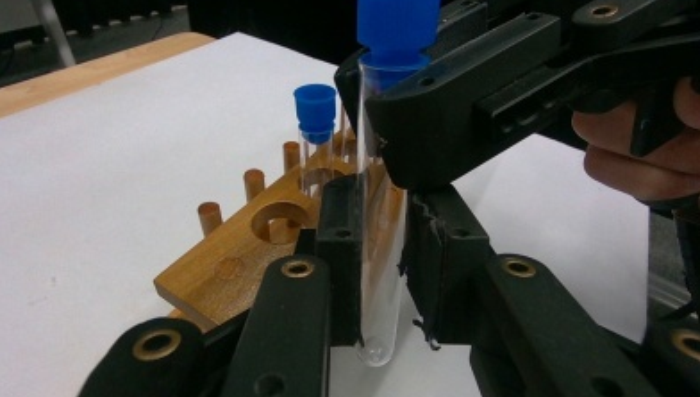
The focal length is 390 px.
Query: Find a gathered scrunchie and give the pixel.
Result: This photo doesn't show any gathered scrunchie.
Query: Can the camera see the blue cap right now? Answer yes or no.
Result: yes
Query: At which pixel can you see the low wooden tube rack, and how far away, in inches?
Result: [240, 256], 5.4 inches
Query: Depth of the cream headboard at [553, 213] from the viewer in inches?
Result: There isn't a cream headboard in this view.
